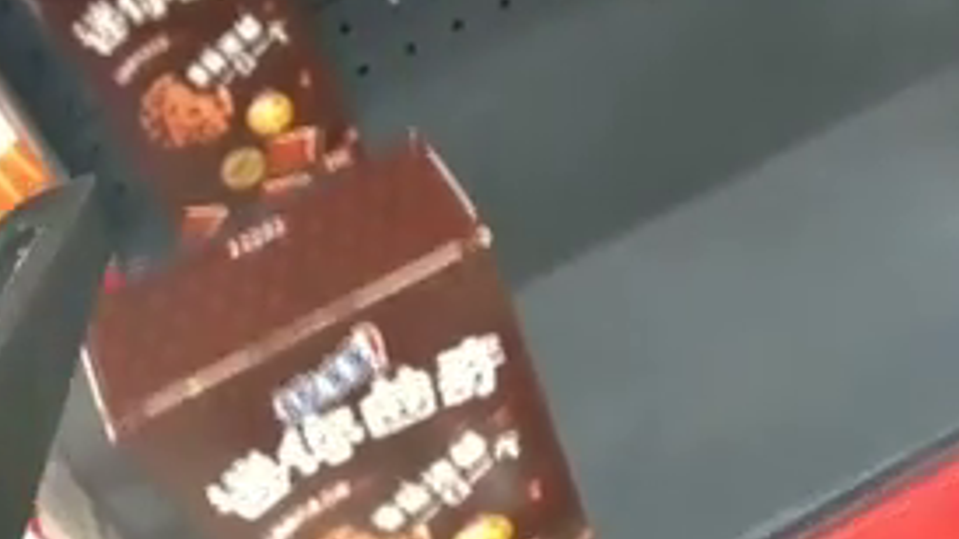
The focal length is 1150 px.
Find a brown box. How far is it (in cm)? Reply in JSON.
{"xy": [309, 365], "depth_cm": 24.8}
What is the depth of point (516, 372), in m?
0.28
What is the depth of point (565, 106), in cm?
49.6
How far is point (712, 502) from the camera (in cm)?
35.7
